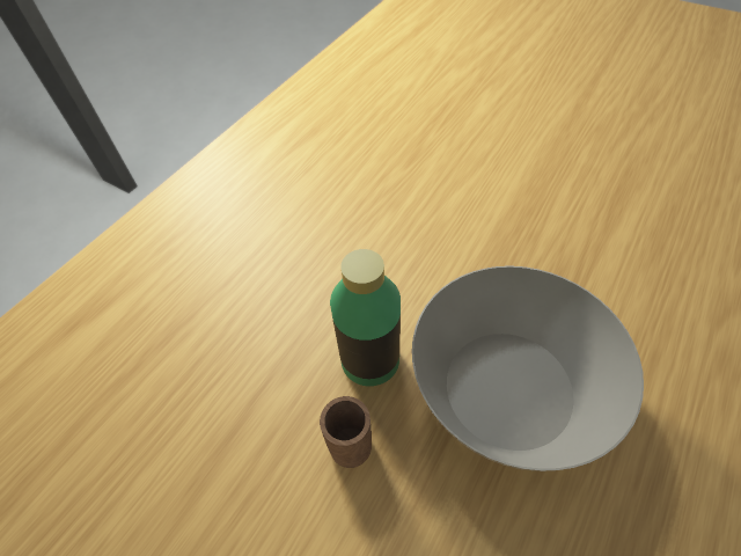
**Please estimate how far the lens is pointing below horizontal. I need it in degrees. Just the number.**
54

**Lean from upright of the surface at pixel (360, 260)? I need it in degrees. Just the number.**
90

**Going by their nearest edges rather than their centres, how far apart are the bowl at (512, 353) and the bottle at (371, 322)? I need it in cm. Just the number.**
1.2

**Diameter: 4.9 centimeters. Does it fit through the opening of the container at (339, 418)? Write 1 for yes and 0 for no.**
0

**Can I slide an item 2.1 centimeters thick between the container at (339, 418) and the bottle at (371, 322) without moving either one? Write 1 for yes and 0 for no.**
1

